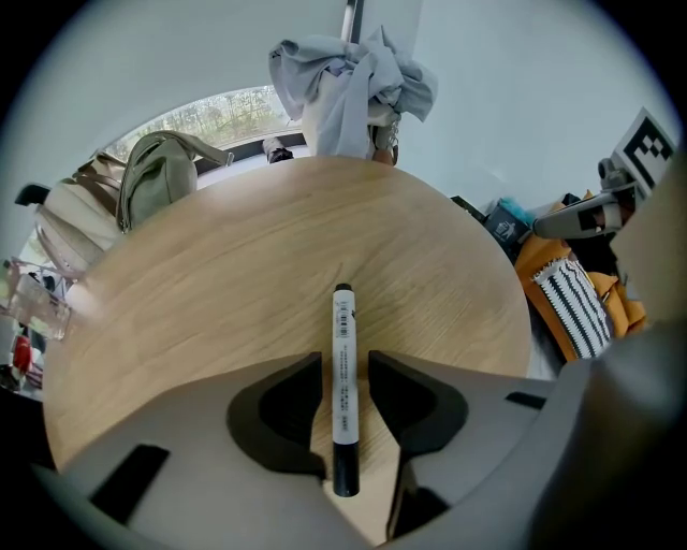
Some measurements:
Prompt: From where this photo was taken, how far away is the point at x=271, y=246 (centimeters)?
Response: 15.5 cm

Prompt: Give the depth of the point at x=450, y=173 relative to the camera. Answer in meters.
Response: 0.765 m

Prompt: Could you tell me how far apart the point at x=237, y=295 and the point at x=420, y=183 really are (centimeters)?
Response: 33.7 cm

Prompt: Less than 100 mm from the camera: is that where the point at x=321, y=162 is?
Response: no

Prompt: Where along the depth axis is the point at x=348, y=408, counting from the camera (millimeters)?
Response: 78 mm

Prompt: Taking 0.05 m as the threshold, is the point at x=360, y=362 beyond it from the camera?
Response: yes

